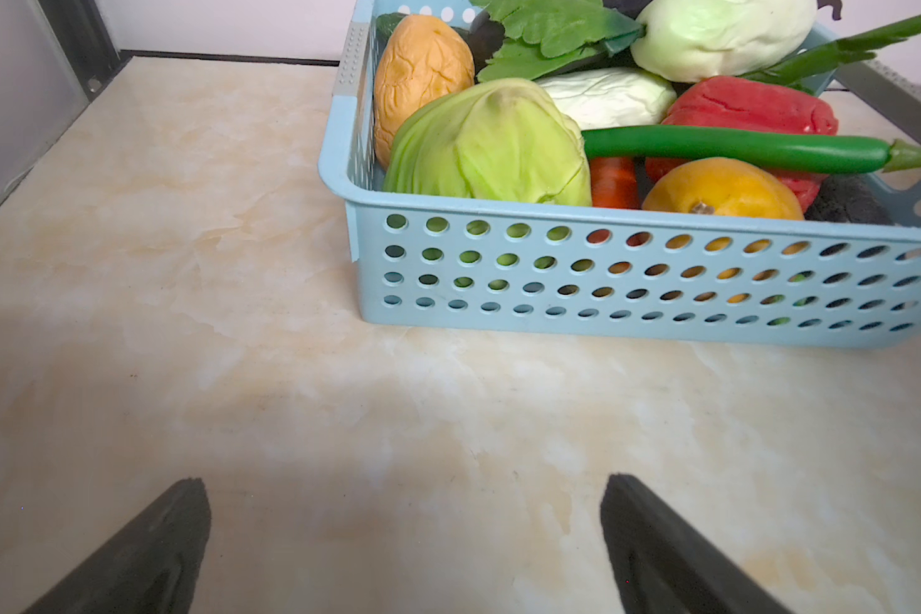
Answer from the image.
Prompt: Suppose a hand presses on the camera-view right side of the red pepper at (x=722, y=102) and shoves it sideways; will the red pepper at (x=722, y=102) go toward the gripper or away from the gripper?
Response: toward the gripper

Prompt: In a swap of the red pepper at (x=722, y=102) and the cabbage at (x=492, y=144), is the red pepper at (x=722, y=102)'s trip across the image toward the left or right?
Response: left

